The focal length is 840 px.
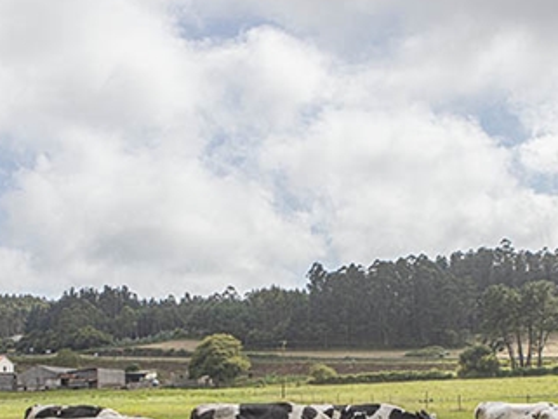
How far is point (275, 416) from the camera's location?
14884 mm

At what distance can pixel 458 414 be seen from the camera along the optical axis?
38.8m

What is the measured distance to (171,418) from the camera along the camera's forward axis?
1616 inches

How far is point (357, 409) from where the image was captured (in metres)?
19.3

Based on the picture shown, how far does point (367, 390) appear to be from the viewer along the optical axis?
2775 inches

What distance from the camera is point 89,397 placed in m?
78.1

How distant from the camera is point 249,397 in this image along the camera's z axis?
211ft

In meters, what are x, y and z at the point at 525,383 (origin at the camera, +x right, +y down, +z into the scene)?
(23.02, 16.30, 75.24)

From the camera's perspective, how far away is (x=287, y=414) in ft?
49.2

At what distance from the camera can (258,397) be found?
210 ft
